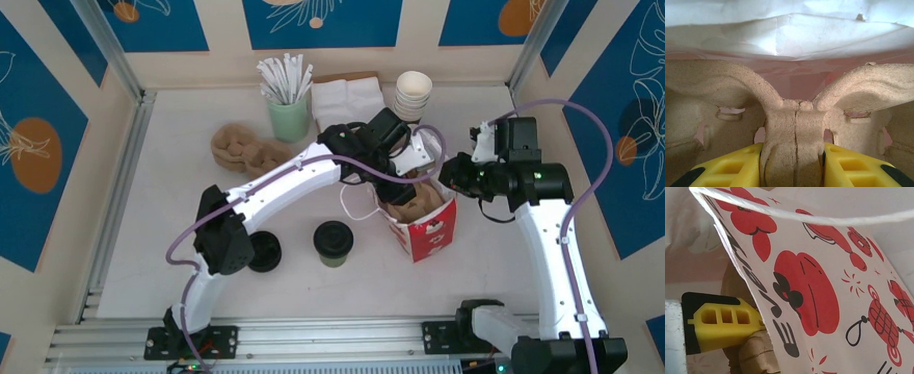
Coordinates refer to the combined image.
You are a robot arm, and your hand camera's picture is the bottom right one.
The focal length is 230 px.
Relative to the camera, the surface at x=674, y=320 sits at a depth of 8.1 centimetres.
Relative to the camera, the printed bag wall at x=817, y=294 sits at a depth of 14.0 centimetres.
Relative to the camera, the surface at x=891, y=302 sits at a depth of 20.8 centimetres.
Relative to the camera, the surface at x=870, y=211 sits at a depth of 33.0 centimetres.
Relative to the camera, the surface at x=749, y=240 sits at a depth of 11.7 centimetres.
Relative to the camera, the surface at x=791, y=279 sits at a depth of 12.6 centimetres.
